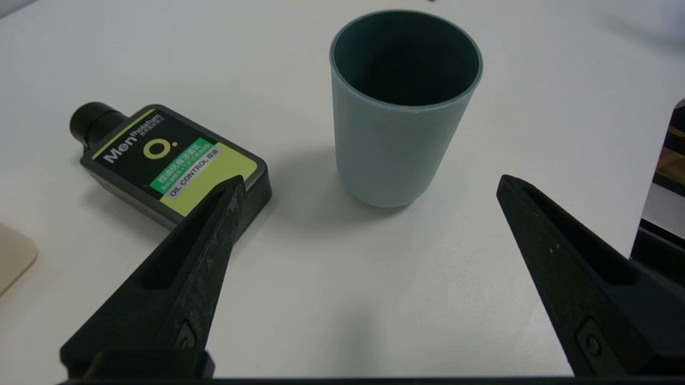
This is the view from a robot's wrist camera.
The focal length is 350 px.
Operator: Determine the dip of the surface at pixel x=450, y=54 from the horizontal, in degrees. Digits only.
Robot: 90
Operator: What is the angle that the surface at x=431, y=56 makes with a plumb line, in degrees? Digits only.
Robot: 4
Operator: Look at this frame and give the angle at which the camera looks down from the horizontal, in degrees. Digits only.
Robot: 60
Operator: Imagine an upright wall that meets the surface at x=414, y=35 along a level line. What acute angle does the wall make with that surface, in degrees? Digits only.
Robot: 5
